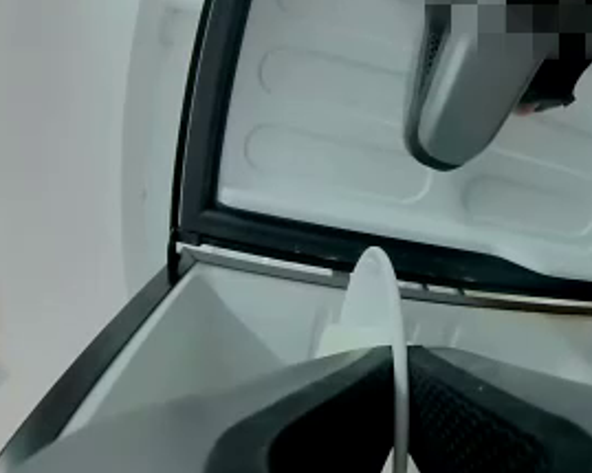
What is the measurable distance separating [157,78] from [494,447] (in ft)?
8.60

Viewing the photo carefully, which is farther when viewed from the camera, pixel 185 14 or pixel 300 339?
pixel 185 14

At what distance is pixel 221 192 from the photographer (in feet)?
0.89

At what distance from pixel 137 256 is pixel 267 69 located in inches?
104.37

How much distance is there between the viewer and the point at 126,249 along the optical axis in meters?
2.46

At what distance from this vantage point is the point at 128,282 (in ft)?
8.42

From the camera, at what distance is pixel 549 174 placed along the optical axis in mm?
235

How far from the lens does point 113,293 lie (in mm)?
2608

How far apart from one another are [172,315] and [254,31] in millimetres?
220

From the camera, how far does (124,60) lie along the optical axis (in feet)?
6.19

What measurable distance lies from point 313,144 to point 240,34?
103 millimetres

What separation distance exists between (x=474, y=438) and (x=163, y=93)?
266.4cm

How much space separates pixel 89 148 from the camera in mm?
2148

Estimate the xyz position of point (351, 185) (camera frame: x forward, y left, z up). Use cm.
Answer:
(26.1, -4.3, 4.0)

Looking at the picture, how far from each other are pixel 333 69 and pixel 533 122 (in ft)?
0.59

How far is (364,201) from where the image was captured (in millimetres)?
263

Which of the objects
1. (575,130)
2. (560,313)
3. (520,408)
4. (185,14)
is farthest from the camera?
(185,14)

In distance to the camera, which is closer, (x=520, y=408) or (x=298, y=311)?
(x=520, y=408)

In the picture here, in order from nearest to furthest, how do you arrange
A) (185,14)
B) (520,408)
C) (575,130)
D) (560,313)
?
(520,408), (575,130), (560,313), (185,14)

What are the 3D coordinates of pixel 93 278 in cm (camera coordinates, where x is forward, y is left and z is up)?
(256.6, 157.4, -34.6)

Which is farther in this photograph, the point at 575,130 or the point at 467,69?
the point at 575,130

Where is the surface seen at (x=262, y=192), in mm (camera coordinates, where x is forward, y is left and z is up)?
(270, 27, 35)

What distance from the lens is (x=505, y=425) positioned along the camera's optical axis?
5.9cm
